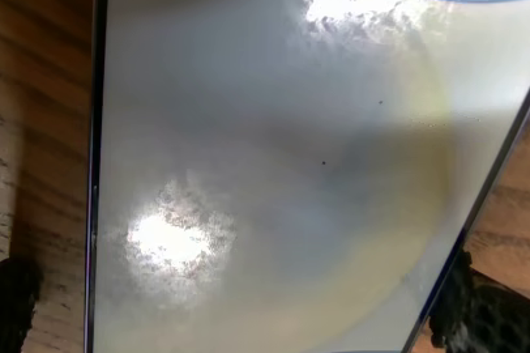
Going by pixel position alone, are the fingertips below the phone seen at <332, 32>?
yes
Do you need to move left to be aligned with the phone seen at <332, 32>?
no
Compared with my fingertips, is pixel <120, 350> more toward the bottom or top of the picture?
bottom
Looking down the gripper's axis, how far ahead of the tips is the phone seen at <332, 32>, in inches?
about 0.2 inches
